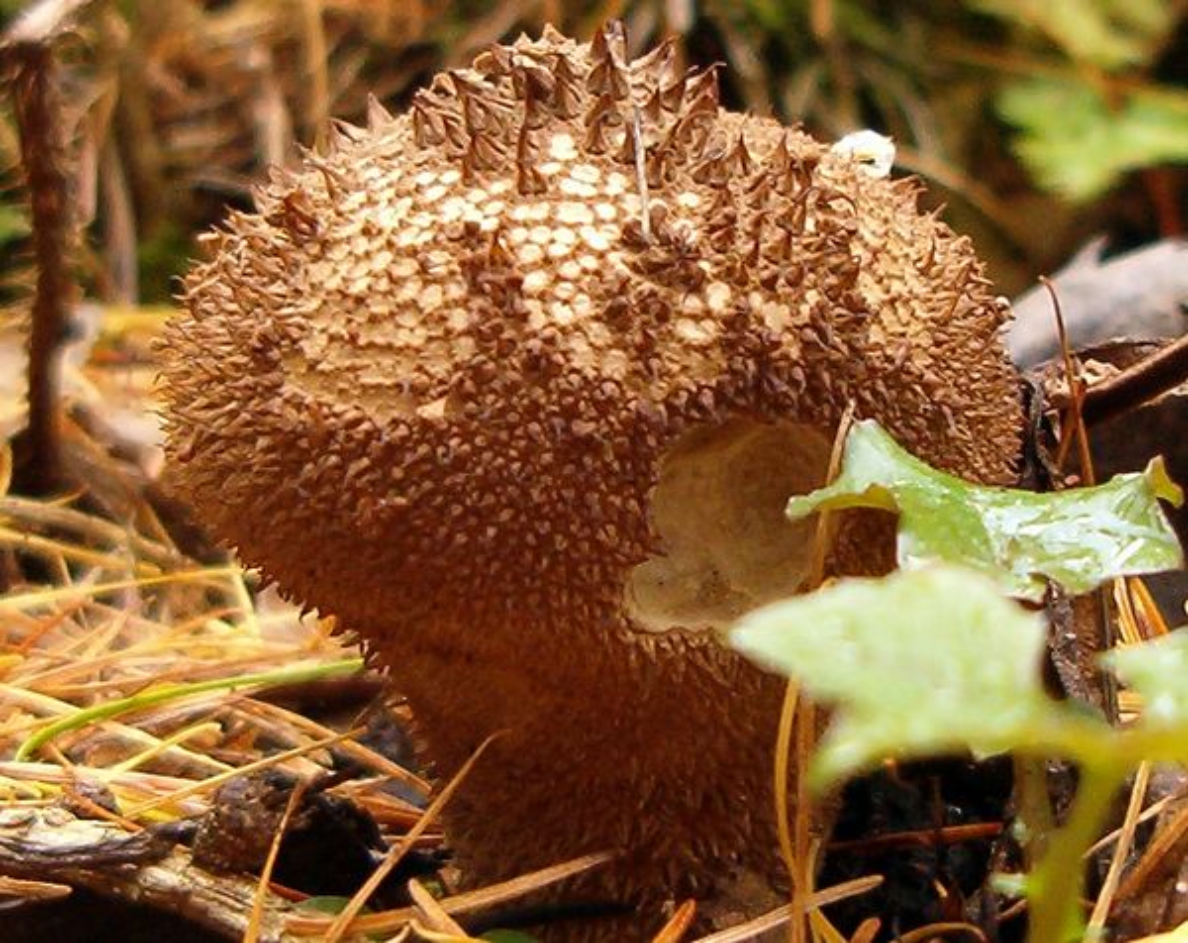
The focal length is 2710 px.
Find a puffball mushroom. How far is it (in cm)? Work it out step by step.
Location: (575, 424)
Edges: (575, 44), (622, 932)
Size in pixels = √((622 - 575)² + (932 - 44)²) = 889 px
Real size ≈ 4.9 cm
Depth = focal length × real size / size in pixels = 2710 × 4.9 / 889 = 14.9 cm
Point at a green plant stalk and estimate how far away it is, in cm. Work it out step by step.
Location: (181, 694)
Edges: (18, 749), (359, 658)
Size in pixels = √((359 - 18)² + (749 - 658)²) = 353 px
Real size ≈ 2.3 cm
Depth = focal length × real size / size in pixels = 2710 × 2.3 / 353 = 17.7 cm
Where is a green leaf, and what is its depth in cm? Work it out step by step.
Location: (1006, 520)
Edges: (792, 500), (1181, 551)
Size in pixels = √((1181 - 792)² + (551 - 500)²) = 392 px
Real size ≈ 2.0 cm
Depth = focal length × real size / size in pixels = 2710 × 2.0 / 392 = 13.8 cm
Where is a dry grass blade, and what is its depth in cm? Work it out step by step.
Location: (458, 900)
Edges: (292, 932), (612, 856)
Size in pixels = √((612 - 292)² + (932 - 856)²) = 329 px
Real size ≈ 1.9 cm
Depth = focal length × real size / size in pixels = 2710 × 1.9 / 329 = 15.7 cm
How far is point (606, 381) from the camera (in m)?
0.144
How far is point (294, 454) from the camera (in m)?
0.148
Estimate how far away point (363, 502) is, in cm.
14.6
